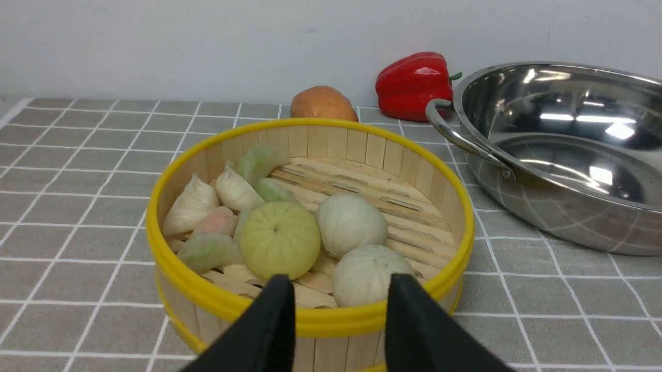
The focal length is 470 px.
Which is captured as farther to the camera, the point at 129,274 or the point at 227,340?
the point at 129,274

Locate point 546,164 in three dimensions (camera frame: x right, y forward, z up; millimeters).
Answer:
(219, 481, 28)

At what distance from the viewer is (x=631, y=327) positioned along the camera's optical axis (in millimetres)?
322

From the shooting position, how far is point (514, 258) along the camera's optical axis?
1.225ft

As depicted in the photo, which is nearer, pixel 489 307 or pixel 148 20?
pixel 489 307

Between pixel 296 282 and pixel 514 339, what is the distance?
15.0 centimetres

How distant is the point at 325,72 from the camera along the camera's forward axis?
0.560 meters

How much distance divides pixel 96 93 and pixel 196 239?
343mm

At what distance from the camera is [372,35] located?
1.766 feet

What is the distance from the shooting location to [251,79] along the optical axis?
1.838 feet

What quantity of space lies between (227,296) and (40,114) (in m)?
0.411

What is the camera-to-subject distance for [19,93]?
0.556 m

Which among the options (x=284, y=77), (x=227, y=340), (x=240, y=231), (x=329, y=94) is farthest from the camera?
(x=284, y=77)

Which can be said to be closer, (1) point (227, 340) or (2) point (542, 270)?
(1) point (227, 340)

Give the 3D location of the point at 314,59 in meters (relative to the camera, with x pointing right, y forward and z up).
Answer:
(-0.022, 0.549, 0.156)

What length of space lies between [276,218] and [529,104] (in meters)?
0.350

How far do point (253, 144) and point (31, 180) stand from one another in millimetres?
201

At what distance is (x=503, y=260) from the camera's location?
0.370m

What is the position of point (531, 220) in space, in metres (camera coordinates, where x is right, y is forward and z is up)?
(0.164, 0.386, -0.024)

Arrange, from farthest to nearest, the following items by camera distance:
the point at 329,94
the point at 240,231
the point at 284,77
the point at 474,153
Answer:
the point at 284,77 > the point at 329,94 > the point at 474,153 > the point at 240,231

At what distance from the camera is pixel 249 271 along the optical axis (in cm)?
31.8

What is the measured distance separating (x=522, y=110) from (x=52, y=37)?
0.529 metres

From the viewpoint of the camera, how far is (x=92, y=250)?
13.85 inches
